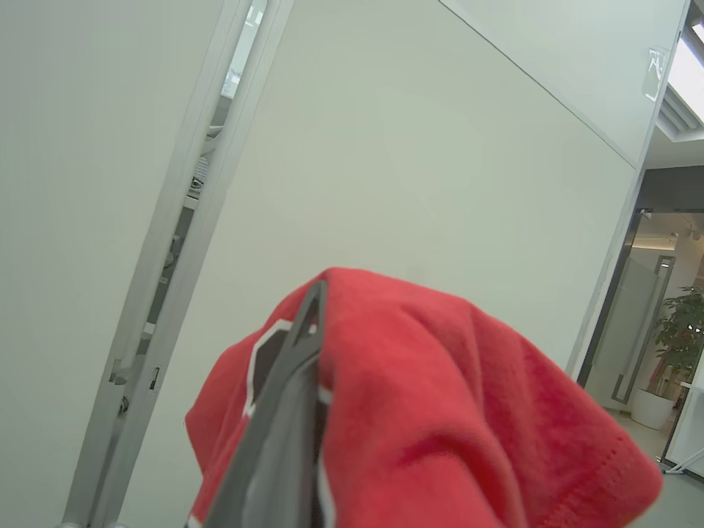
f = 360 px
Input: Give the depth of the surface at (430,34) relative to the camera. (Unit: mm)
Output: 596
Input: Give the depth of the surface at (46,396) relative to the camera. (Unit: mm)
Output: 442
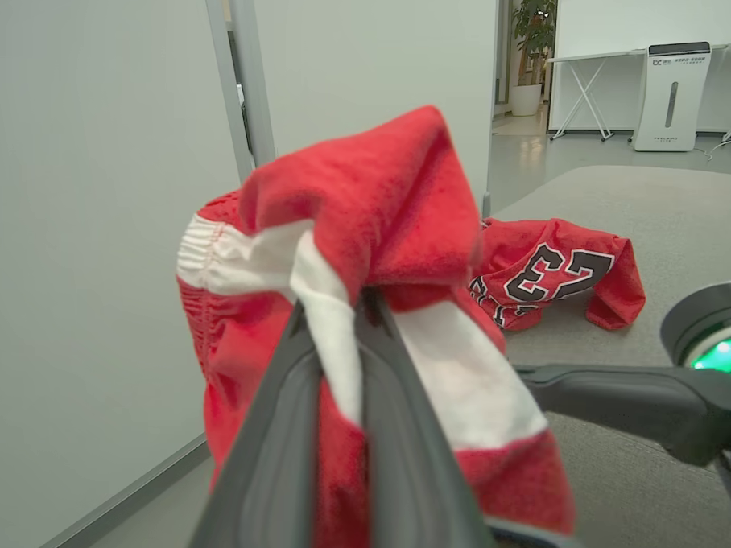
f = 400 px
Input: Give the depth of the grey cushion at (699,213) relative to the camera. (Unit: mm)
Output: 715
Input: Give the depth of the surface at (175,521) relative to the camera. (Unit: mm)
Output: 610
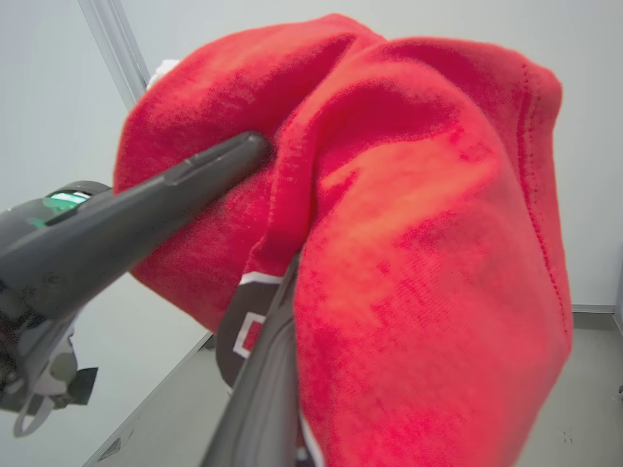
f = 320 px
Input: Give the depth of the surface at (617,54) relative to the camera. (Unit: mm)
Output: 423
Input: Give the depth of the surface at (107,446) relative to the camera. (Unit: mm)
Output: 616
